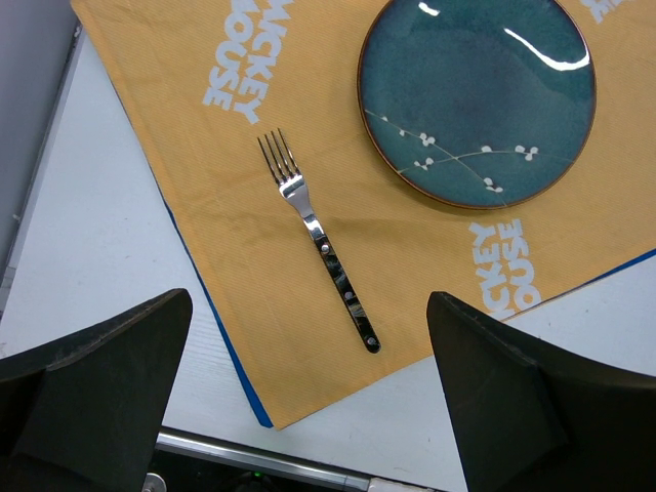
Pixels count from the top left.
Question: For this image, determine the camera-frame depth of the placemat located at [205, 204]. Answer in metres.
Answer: around 0.350 metres

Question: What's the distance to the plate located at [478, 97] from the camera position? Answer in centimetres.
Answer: around 36.4 centimetres

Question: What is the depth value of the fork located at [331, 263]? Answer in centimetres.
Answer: around 35.2 centimetres

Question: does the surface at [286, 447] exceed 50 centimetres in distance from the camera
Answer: no

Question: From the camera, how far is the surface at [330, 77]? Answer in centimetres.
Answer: around 36.2 centimetres

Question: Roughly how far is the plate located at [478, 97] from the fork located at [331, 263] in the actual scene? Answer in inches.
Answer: around 8.0 inches

